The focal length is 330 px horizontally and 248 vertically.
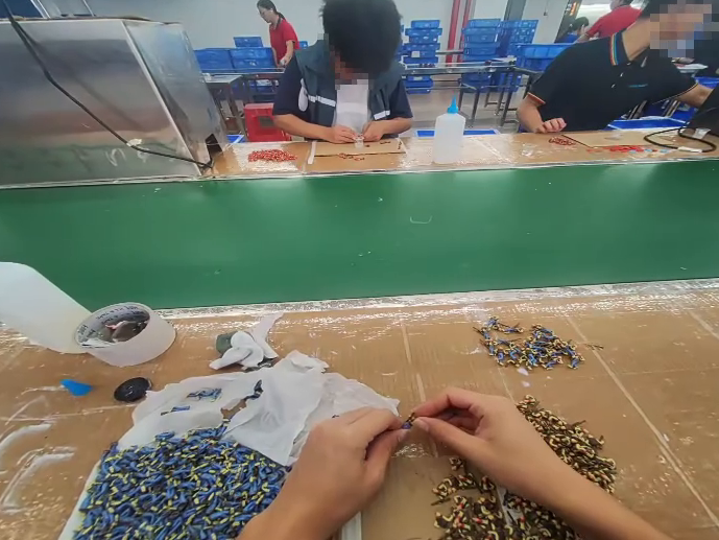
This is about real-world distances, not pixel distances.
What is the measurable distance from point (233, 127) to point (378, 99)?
314.4 centimetres

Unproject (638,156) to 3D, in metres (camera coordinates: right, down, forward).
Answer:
(0.851, -0.456, 0.982)

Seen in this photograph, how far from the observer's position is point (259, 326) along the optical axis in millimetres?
446

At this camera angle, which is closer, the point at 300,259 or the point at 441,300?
the point at 441,300

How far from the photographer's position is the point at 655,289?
0.474m

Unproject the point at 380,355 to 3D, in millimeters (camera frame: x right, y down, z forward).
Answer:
(27, 138, 396)

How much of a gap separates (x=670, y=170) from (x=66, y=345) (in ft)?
4.794

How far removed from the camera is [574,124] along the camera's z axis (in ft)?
4.540

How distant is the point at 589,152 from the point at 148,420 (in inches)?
53.22

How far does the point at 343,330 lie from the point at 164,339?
22.5 centimetres

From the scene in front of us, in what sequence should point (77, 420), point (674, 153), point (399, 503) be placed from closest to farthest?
point (399, 503), point (77, 420), point (674, 153)

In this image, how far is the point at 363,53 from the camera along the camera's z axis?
3.472 ft

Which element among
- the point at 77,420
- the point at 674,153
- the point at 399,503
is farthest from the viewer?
the point at 674,153

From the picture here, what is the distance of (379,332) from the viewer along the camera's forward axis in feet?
1.396

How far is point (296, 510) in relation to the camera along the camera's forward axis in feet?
0.717

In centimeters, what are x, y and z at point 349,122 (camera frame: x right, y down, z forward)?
(-3.5, -71.8, 126.0)

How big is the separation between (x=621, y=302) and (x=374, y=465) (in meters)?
0.442

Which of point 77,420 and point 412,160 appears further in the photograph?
point 412,160

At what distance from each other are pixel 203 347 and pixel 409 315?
0.273 metres

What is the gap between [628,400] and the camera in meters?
0.328

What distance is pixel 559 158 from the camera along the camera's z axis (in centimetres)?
99.0

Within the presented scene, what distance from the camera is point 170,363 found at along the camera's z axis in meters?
0.410

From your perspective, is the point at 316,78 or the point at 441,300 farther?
the point at 316,78
